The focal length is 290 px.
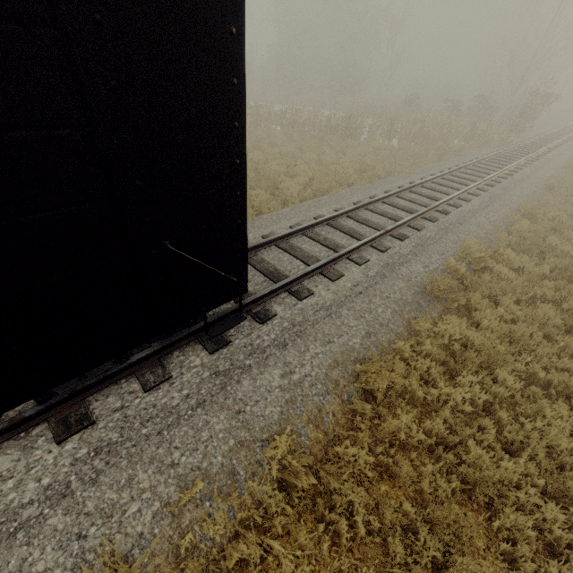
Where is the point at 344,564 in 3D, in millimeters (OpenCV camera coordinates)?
(621, 2989, 3080)

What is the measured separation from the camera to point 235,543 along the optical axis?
3244 millimetres

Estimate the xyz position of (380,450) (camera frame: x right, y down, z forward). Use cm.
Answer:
(132, 229, 399)

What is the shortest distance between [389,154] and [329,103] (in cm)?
2174

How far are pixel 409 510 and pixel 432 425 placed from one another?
3.95ft

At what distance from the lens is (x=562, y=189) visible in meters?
14.5

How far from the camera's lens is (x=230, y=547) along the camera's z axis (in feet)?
10.5

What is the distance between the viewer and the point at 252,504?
137 inches

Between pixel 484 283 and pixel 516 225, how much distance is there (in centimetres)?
502

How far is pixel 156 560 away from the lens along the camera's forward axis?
2.92 m

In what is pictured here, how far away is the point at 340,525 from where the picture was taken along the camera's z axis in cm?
355

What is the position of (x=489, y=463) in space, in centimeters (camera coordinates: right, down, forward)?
(267, 233, 377)

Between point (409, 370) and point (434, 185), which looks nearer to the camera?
point (409, 370)

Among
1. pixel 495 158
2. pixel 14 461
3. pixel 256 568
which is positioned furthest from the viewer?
pixel 495 158

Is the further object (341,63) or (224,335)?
(341,63)

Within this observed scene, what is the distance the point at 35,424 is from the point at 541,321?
9.22 m

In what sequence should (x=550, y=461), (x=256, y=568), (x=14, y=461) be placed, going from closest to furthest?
1. (x=256, y=568)
2. (x=14, y=461)
3. (x=550, y=461)

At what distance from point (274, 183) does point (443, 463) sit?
11.2m

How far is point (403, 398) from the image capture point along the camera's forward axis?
4988 mm

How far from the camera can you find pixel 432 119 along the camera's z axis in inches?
1123

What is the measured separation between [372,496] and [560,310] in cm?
668

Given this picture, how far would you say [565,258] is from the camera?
356 inches

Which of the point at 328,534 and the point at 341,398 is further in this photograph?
the point at 341,398
